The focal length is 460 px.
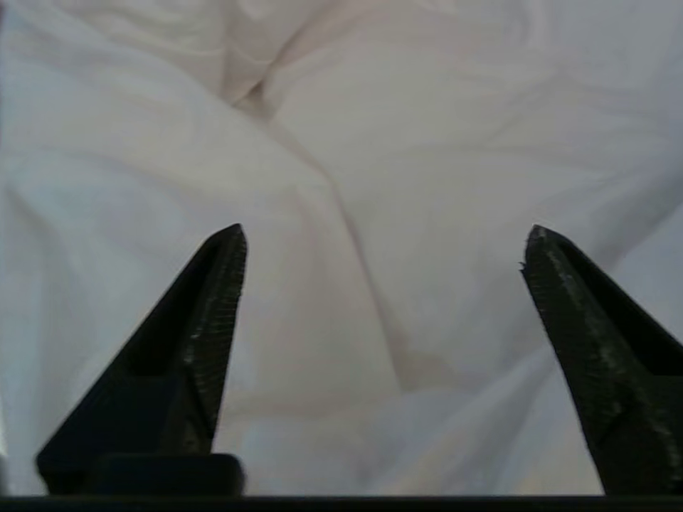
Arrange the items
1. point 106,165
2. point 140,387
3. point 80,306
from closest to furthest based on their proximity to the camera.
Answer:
point 140,387 < point 80,306 < point 106,165

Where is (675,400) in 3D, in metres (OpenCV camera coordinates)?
(0.052, 0.023, 0.071)

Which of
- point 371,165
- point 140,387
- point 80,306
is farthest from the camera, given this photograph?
point 371,165

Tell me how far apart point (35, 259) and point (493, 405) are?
270 millimetres

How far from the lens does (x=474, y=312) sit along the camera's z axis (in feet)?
0.999

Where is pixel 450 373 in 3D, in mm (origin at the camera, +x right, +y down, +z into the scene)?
(72, 77, 301)

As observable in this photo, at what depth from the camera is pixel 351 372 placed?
0.317m

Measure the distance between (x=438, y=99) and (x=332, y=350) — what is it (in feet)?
0.703

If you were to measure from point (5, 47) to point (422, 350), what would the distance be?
1.125 feet

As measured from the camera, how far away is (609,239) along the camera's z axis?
0.296m

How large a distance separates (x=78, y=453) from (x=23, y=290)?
0.648ft

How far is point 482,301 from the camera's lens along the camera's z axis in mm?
305

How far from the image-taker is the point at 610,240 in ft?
0.968

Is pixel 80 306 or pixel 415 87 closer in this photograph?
pixel 80 306

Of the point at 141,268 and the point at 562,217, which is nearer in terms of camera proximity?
the point at 141,268

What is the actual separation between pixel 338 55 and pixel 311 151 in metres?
0.099

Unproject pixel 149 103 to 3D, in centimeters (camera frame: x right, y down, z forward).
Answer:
(-12.8, -10.2, 31.0)

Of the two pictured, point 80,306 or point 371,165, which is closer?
point 80,306

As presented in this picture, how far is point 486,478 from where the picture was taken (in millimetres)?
272

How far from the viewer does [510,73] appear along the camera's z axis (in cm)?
37.0

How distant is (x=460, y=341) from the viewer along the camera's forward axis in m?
0.303

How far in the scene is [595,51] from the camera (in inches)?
14.42

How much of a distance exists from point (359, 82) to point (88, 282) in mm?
263
